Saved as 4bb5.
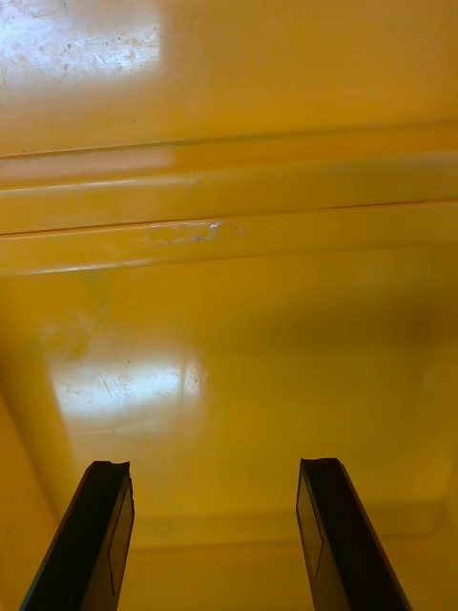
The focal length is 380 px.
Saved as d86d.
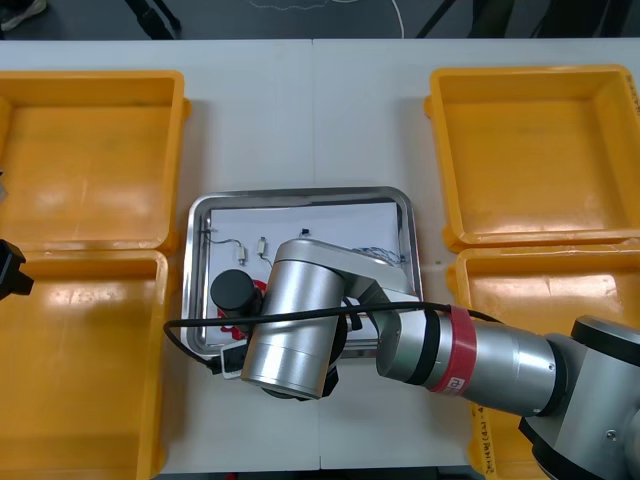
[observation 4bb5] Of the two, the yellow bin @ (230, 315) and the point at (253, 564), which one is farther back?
The farther one is the point at (253, 564).
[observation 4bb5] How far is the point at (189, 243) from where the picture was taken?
I'd say 12.5cm.
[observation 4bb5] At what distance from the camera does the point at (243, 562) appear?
The depth is 29.2cm.
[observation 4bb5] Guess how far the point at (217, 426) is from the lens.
Close to 24.7cm.
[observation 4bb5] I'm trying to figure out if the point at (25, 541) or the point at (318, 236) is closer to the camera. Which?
The point at (318, 236), by the look of it.
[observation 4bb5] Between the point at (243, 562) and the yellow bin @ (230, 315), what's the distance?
They're about 21.6cm apart.
